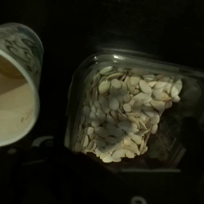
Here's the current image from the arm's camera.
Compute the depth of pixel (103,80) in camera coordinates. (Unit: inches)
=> Approximately 8.8 in.
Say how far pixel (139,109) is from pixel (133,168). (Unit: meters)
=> It's about 0.095 m.
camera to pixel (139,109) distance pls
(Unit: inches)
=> Estimated at 10.1 in.
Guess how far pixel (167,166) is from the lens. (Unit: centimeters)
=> I'd estimate 26.3 cm.
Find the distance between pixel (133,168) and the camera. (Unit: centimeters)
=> Approximately 30.0 cm.
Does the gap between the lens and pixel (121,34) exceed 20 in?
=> No.
